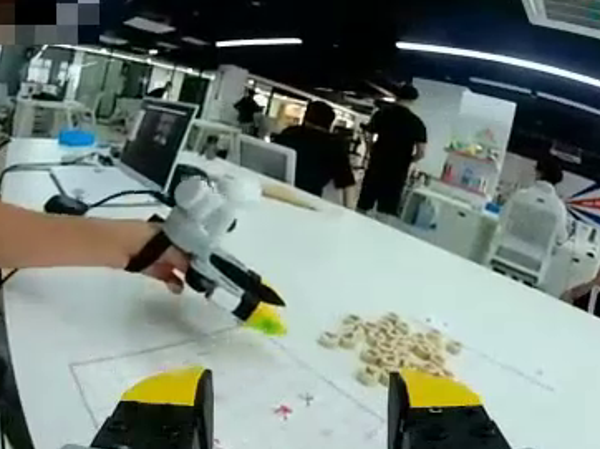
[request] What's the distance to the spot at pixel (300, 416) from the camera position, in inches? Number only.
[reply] 12.3
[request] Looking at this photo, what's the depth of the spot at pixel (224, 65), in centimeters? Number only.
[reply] 495.4
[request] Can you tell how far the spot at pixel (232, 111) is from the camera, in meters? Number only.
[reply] 5.072
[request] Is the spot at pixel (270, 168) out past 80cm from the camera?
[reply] yes
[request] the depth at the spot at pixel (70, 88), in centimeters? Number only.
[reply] 427.0
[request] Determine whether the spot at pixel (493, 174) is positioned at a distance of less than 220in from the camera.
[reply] yes
